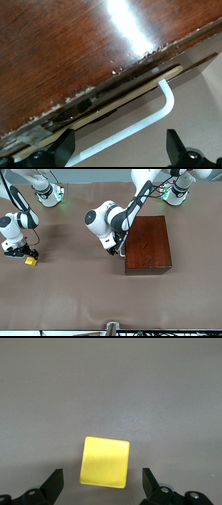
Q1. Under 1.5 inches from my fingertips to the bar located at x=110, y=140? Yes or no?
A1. yes

